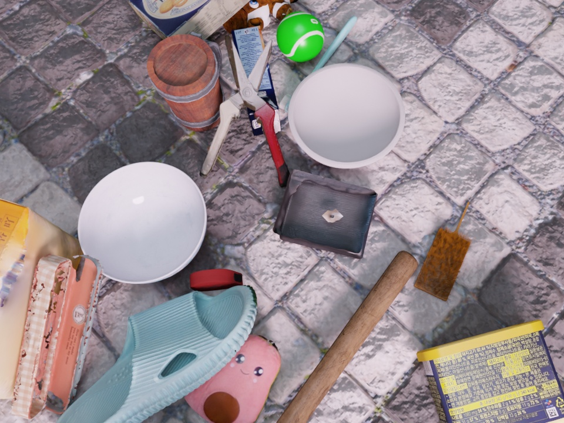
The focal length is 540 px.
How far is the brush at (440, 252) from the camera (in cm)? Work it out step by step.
Edges: (469, 202), (429, 294)
Physical size across the view ≈ 12.4 cm
Size in pixels = sqrt((469 - 429)^2 + (294 - 202)^2) = 100 px
Distance = focal length * physical size / size in pixels = 540 * 12.4 / 100 = 67.0 cm
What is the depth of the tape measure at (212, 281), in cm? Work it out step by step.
Edges: (189, 282), (242, 277)
Physical size across the view ≈ 6.2 cm
Size in pixels = sqrt((242 - 189)^2 + (282 - 277)^2) = 53 px
Distance = focal length * physical size / size in pixels = 540 * 6.2 / 53 = 63.2 cm
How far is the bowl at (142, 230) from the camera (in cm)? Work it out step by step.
Edges: (78, 222), (207, 222)
Physical size across the view ≈ 15.4 cm
Size in pixels = 207 - 78 = 129 px
Distance = focal length * physical size / size in pixels = 540 * 15.4 / 129 = 64.5 cm
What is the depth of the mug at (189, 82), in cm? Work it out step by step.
Edges: (188, 34), (188, 129)
Physical size across the view ≈ 12.1 cm
Size in pixels = 129 - 34 = 95 px
Distance = focal length * physical size / size in pixels = 540 * 12.1 / 95 = 68.8 cm
